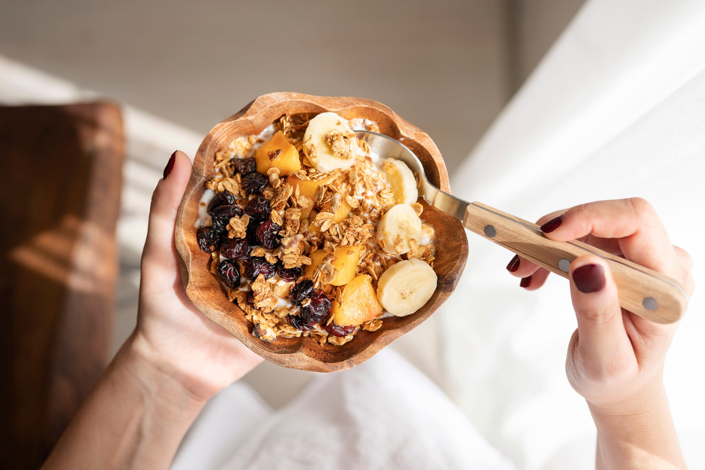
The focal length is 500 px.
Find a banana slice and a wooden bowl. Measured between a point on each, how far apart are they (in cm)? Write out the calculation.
Banana slice: at (330, 143), depth ≈ 26.0 cm
Wooden bowl: at (232, 313), depth ≈ 27.2 cm
Offset across the image ≈ 10.5 cm
Depth offset = 27.2 − 26.0 = 1.2 cm
Straight-line distance = √(offset across the image² + depth offset²) = √(10.5² + 1.2²) = 10.6 cm
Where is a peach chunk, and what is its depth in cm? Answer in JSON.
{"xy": [340, 263], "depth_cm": 26.0}
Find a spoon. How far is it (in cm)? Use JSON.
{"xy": [541, 249], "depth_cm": 23.1}
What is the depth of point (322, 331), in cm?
27.7
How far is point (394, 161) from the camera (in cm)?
28.7
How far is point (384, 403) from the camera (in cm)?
39.4
